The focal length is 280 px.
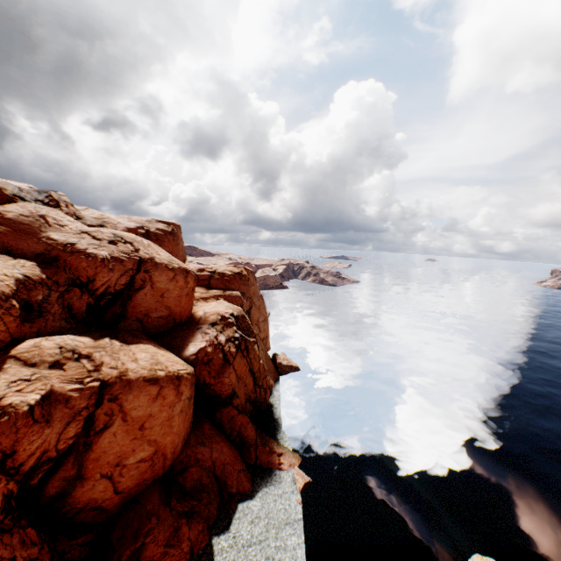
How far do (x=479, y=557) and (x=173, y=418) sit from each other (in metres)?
29.0

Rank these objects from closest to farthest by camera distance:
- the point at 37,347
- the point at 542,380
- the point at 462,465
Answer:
the point at 37,347 < the point at 462,465 < the point at 542,380

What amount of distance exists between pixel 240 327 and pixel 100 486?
74.2ft

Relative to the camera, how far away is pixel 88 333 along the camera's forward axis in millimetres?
24969

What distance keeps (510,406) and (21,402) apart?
2503 inches

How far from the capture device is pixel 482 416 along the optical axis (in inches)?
1724

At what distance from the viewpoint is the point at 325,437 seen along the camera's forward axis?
38.0 m

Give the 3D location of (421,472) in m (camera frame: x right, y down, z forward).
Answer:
(16.55, 22.53, 33.00)

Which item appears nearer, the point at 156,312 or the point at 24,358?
the point at 24,358

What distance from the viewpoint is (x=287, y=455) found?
33.8 m

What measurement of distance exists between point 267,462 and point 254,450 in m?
1.96

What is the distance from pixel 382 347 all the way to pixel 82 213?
2603 inches

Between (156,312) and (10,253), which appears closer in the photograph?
(10,253)

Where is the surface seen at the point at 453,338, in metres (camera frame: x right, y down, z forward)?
(48.02, 16.17, 77.81)

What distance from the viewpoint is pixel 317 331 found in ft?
260

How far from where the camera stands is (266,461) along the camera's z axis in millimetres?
31938

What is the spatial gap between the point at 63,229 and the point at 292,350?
162ft

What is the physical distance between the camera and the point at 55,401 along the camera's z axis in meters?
19.3

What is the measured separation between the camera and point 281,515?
26688 mm

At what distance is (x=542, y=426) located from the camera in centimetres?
4200

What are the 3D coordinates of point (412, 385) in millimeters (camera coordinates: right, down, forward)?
(24647, 19570, 52406)

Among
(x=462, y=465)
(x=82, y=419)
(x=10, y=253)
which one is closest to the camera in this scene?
(x=82, y=419)
